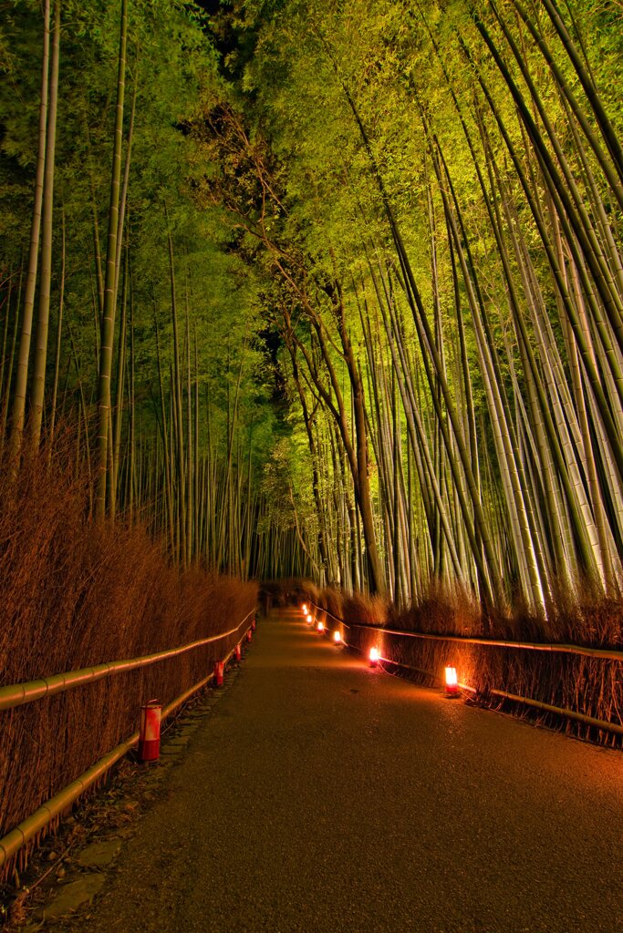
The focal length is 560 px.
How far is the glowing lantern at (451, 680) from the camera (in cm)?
494.9
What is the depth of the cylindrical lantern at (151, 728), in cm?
304.9
